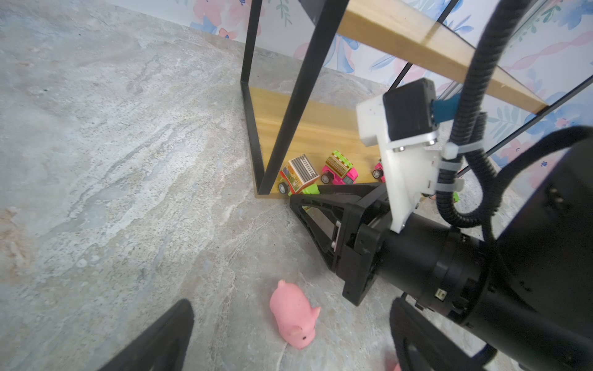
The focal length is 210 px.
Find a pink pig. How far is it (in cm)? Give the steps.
Position in the image: (293, 313)
Edge pixels: (272, 295), (315, 336)
Size in pixels = sqrt((315 - 272)^2 + (336 - 295)^2) = 59 px
Real size ≈ 4.5 cm
Depth = focal length * real size / size in pixels = 210 * 4.5 / 59 = 16.0 cm
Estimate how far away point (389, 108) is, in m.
0.139
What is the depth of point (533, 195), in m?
0.094
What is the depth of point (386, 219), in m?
0.146
